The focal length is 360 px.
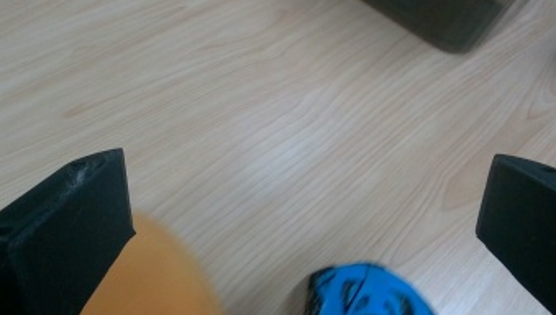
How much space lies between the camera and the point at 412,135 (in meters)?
0.274

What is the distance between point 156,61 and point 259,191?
146 mm

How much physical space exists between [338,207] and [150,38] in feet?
0.707

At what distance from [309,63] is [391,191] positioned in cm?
13.1

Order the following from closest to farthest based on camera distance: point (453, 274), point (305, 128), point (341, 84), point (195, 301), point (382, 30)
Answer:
point (195, 301), point (453, 274), point (305, 128), point (341, 84), point (382, 30)

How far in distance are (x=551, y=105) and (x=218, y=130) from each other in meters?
0.282

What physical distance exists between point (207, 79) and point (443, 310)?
229mm

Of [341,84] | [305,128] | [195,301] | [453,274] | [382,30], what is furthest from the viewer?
[382,30]

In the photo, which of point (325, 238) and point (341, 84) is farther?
point (341, 84)

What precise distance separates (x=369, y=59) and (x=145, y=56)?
0.636ft

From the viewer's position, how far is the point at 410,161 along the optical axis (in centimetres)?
26.1

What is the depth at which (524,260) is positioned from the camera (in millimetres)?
76

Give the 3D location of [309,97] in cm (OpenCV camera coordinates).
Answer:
(2.5, -4.8, 28.5)

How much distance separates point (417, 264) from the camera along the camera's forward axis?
8.64 inches

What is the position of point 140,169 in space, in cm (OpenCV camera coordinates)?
(-9.3, 0.8, 23.7)

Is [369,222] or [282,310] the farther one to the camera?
[369,222]

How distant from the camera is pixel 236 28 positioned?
32.3 cm

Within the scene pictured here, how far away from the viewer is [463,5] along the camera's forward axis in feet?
1.227

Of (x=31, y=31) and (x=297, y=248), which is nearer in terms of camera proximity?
(x=297, y=248)

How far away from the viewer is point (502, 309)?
0.210 metres

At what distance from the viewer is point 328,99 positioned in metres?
0.286

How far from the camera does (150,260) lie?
0.201 metres

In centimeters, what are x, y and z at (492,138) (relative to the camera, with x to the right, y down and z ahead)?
(16.8, -1.5, 28.0)
